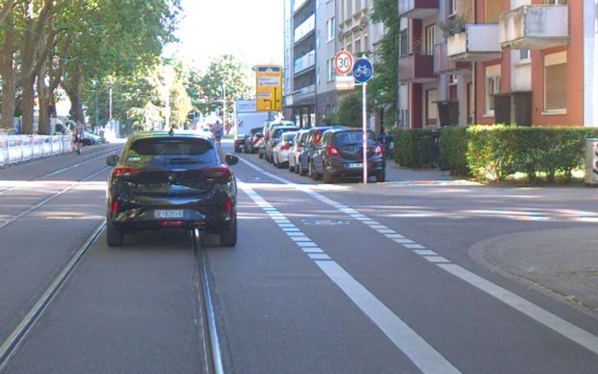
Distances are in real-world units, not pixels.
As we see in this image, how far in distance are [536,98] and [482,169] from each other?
19.2 ft

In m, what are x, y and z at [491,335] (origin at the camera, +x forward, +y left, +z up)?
(9.02, -1.45, -1.07)

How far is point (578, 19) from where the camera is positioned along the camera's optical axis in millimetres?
31858

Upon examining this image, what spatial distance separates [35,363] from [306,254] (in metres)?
6.97

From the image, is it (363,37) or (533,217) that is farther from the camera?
(363,37)

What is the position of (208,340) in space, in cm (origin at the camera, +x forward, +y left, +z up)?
(847, 65, -106)

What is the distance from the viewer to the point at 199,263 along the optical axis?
13.2m

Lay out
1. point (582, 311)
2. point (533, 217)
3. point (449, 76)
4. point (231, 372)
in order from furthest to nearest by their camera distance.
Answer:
point (449, 76), point (533, 217), point (582, 311), point (231, 372)

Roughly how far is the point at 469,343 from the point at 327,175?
24.0 metres

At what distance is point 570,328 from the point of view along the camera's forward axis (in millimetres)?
9534

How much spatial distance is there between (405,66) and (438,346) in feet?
146

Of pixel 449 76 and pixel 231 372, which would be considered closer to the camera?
pixel 231 372

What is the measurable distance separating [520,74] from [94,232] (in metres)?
23.6

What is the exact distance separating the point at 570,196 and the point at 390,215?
257 inches

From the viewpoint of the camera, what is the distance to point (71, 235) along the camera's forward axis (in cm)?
1620

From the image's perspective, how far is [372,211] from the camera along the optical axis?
68.3ft

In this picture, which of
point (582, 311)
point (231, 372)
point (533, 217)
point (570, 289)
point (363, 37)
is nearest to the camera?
point (231, 372)

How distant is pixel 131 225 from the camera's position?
1411 centimetres

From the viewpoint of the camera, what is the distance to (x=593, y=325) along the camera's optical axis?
31.9ft

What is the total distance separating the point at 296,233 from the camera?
1677cm

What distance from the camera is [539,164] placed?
28.6 meters

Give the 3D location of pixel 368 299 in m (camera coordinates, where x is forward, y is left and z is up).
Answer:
(10.64, -0.61, -0.96)

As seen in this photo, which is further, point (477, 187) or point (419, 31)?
point (419, 31)
